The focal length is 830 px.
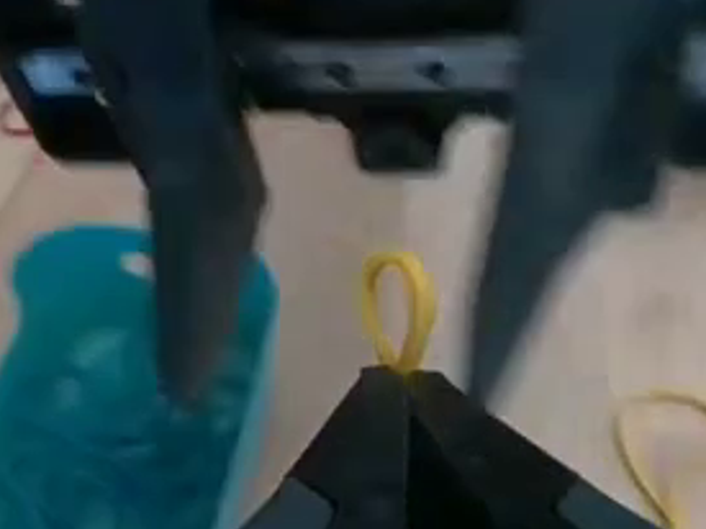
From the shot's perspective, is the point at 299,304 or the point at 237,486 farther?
the point at 299,304

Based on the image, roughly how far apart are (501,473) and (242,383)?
0.259 m

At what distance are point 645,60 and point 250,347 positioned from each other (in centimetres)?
20.8

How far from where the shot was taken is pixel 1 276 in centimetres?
37.4

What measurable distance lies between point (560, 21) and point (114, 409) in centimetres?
24.0

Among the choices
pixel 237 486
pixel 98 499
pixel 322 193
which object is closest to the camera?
pixel 237 486

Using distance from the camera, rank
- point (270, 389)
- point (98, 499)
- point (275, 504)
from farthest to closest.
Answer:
point (270, 389)
point (98, 499)
point (275, 504)

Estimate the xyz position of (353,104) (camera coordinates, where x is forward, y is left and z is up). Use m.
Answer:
(0.184, 0.000, 0.035)

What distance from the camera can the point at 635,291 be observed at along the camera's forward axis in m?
0.369

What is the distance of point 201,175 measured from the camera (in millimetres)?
155

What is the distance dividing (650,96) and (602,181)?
0.017 meters

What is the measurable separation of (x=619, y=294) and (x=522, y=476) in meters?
0.308

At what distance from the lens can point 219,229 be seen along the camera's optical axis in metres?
0.151

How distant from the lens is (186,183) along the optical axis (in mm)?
154

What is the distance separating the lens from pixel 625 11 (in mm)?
145

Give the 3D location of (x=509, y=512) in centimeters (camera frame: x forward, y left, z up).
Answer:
(7.0, -1.3, -2.1)

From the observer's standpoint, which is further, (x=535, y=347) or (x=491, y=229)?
(x=535, y=347)

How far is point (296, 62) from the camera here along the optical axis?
18.1cm

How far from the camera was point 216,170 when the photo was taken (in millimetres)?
156

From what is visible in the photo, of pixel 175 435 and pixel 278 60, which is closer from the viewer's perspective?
pixel 278 60

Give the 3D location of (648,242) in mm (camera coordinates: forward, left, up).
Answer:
(387, -135, 10)

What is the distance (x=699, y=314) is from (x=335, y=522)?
0.331 m

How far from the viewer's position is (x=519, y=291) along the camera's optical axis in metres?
0.133
